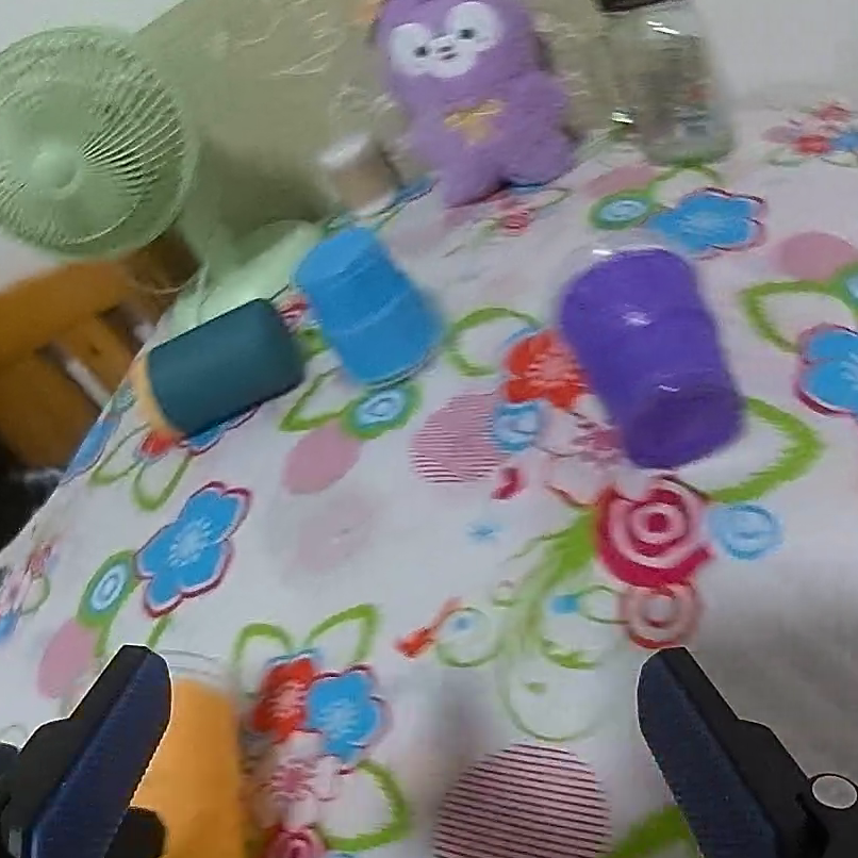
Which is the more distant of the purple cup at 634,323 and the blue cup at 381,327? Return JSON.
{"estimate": "blue cup"}
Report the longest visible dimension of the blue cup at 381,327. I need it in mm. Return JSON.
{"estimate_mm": 93}
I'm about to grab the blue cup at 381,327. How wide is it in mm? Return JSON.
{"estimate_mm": 59}
